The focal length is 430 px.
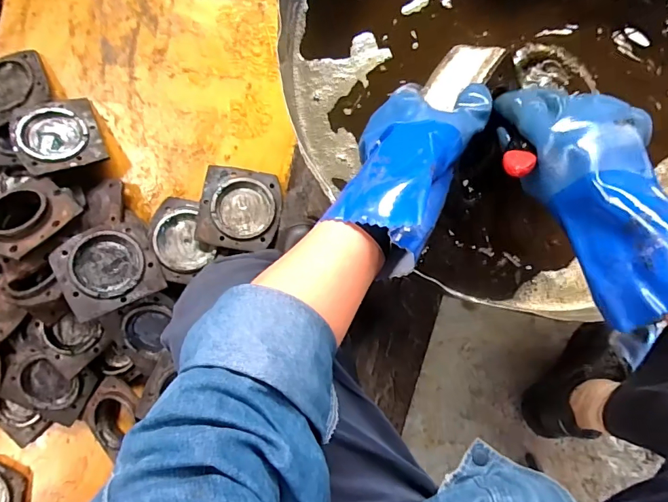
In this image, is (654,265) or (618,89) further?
(618,89)

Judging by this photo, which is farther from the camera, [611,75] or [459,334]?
[459,334]

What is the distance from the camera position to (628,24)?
480mm

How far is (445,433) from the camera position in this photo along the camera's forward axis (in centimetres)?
78.1

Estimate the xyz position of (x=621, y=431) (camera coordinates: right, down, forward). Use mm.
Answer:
(382, 240, 574)

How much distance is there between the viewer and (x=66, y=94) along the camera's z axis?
36.20 inches

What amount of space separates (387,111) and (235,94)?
547 mm

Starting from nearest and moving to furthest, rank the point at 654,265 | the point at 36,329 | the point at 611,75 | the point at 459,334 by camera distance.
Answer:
1. the point at 654,265
2. the point at 611,75
3. the point at 459,334
4. the point at 36,329

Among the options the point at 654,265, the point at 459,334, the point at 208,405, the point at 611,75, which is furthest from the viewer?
the point at 459,334

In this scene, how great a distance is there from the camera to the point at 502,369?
0.778 metres

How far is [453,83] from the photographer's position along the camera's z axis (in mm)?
435

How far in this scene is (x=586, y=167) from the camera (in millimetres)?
332

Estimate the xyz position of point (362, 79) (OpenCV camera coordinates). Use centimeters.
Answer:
(3.3, -19.8, 50.9)

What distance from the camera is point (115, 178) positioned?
2.904 ft

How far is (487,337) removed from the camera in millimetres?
778

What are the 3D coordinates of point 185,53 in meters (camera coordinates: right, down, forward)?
(-0.300, -0.398, 0.881)

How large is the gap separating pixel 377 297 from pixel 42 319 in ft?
2.093

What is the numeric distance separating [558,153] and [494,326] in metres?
0.492

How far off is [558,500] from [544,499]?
0.042 feet

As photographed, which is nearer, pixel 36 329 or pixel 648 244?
pixel 648 244

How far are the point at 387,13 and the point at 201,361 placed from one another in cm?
45.2

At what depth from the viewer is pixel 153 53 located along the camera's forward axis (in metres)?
0.896

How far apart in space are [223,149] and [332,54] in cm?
40.7
